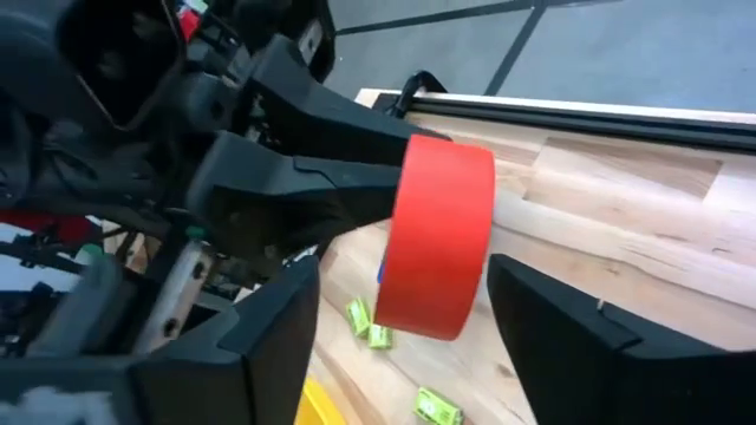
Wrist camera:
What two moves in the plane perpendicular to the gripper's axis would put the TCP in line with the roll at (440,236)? Right: 0.7 centimetres / up: 1.3 centimetres.
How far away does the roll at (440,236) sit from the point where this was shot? 10.4 centimetres.
